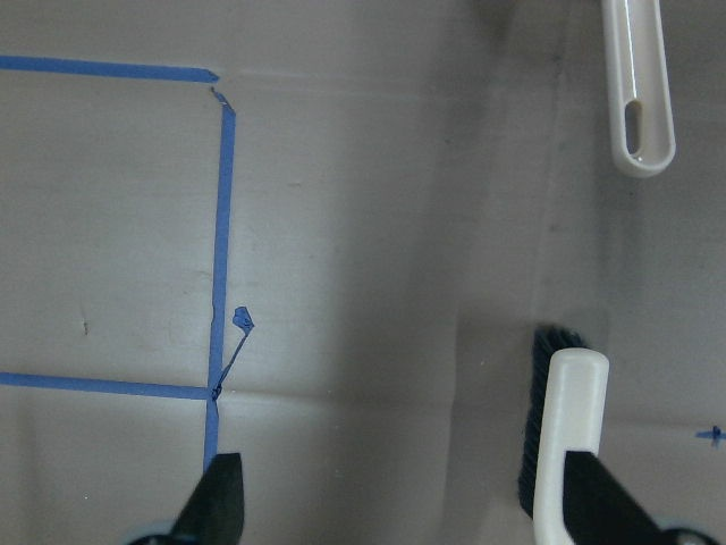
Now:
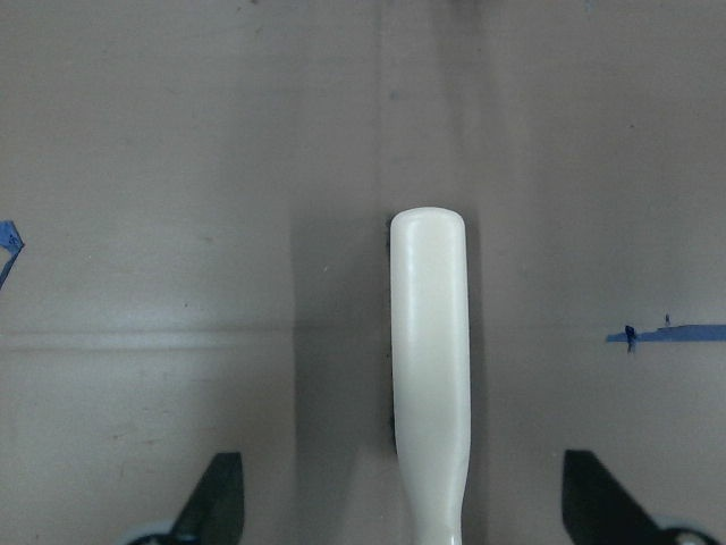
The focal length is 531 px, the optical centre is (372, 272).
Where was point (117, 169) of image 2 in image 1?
[327, 273]
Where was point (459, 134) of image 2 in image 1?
[603, 264]
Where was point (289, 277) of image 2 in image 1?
[453, 368]
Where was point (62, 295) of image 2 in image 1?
[280, 367]
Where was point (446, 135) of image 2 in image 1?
[592, 264]
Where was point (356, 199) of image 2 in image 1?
[512, 311]
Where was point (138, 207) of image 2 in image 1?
[342, 304]
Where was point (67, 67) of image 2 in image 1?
[292, 187]
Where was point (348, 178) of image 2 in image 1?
[508, 294]
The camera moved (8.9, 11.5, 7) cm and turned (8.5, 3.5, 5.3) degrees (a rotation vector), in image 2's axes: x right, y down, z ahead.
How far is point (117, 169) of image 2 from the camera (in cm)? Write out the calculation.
In image 1: (327, 273)
Lens distortion: small
With the camera's turn undone = (327, 273) rotated by (-8.5, -3.5, -5.3) degrees = (297, 358)
Disparity in y = 358 - 169 = 189 px
Pixels from centre = 358 - 272 = 86 px
Depth = (focal length * move down - pixels from centre * move ahead) / disparity = (531 * 11.5 - 86 * 7) / 189 = (6106.5 - 602) / 189 = 5504.5 / 189 = 29.1 cm
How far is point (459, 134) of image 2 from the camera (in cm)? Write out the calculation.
In image 1: (603, 264)
Lens distortion: small
With the camera's turn undone = (603, 264) rotated by (-8.5, -3.5, -5.3) degrees = (569, 323)
Disparity in y = 323 - 134 = 189 px
Pixels from centre = 323 - 272 = 51 px
Depth = (focal length * move down - pixels from centre * move ahead) / disparity = (531 * 11.5 - 51 * 7) / 189 = (6106.5 - 357) / 189 = 5749.5 / 189 = 30.4 cm
